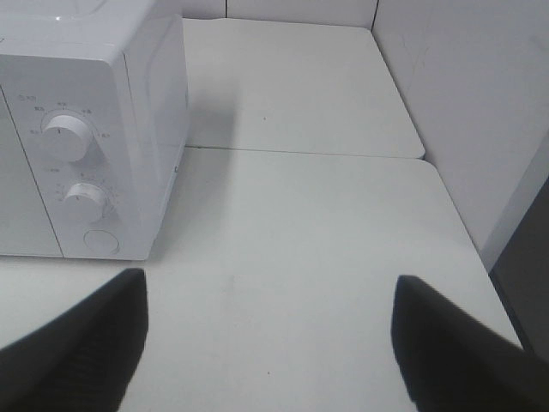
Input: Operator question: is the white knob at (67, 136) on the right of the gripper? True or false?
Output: false
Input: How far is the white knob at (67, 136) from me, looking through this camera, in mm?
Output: 349
